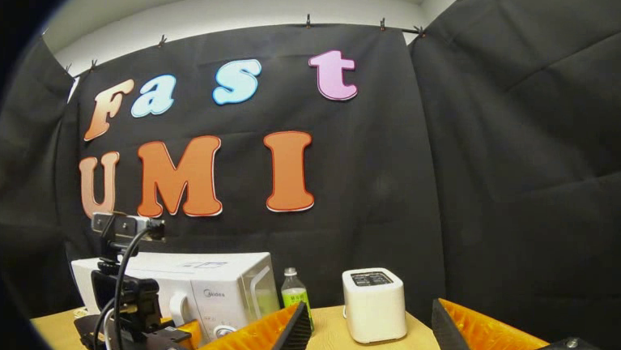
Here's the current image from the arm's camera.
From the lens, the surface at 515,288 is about 0.507m away.
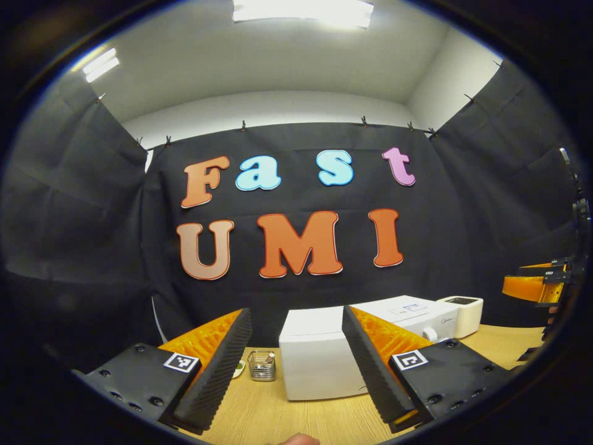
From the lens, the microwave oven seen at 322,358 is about 0.285m away.
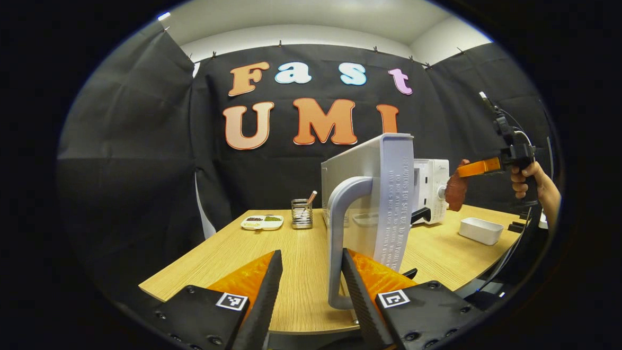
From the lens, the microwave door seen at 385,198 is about 0.122m away.
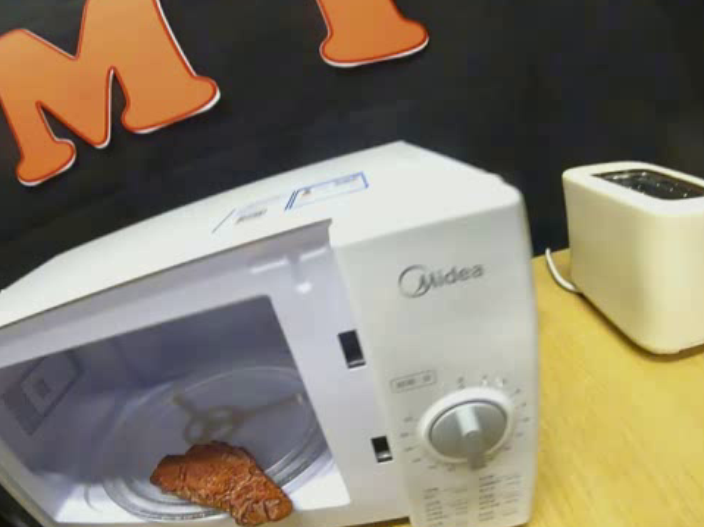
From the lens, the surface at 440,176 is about 0.262m away.
